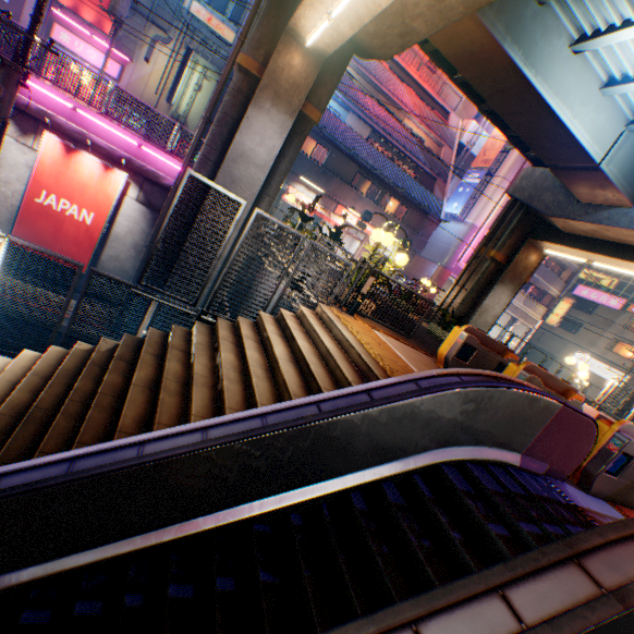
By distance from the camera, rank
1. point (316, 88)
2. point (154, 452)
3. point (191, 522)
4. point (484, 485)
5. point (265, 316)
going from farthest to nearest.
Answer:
point (316, 88), point (265, 316), point (484, 485), point (191, 522), point (154, 452)

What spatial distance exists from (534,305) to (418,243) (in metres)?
17.4

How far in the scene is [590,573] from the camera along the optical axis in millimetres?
2043

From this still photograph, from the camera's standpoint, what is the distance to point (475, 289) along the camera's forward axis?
59.7 feet

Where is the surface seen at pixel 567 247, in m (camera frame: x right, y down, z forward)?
(11.10, -3.04, 15.56)

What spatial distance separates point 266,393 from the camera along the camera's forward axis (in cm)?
493

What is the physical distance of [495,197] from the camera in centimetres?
3145

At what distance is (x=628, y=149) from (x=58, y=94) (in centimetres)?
1972

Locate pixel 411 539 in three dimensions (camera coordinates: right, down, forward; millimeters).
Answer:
(882, 2088, 3205)

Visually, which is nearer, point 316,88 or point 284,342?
point 284,342

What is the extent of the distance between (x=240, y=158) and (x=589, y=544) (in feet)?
43.3

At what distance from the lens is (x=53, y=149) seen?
12500mm

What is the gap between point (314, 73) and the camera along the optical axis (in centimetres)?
1209

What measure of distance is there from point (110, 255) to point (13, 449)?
1265cm

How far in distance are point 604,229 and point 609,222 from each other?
1.41 ft

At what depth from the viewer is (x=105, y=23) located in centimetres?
2131

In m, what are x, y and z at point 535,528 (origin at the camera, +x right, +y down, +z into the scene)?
(2.19, 2.12, 3.43)

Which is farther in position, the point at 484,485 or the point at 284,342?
the point at 284,342

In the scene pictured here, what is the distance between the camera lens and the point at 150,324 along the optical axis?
7.08 metres

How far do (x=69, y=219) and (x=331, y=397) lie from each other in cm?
1444

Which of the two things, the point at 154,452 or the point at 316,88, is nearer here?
the point at 154,452

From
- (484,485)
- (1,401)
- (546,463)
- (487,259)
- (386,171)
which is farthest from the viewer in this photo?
(386,171)

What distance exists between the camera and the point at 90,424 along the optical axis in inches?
173
